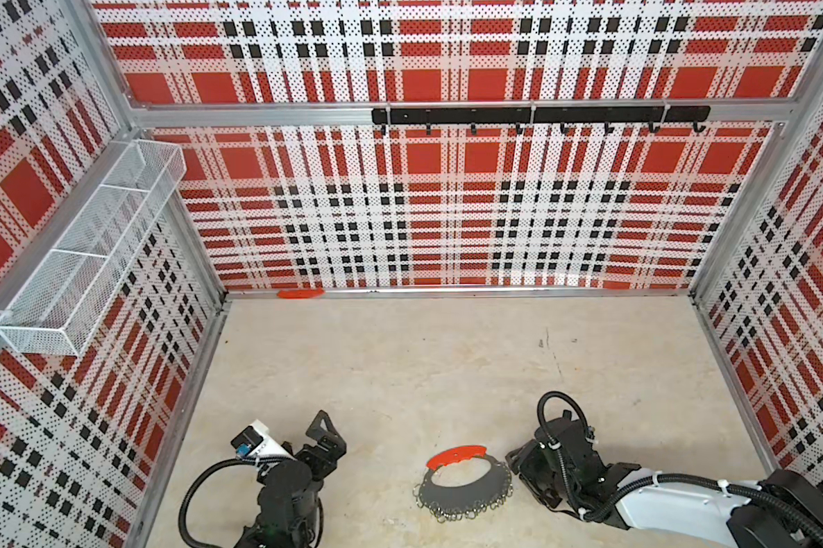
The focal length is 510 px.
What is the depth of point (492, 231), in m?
1.183
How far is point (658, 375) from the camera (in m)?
1.083
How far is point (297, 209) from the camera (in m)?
1.120
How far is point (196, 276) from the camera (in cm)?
119.1
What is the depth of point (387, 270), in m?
1.274
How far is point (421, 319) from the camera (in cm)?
119.9
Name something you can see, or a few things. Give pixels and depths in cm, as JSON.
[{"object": "white wire mesh basket", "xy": [87, 265], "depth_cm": 75.9}]
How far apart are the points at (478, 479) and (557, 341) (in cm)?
38.2
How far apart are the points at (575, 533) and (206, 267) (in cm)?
97.6
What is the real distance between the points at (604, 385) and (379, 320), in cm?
52.8
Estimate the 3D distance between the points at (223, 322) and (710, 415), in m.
1.094
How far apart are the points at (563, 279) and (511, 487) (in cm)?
59.8
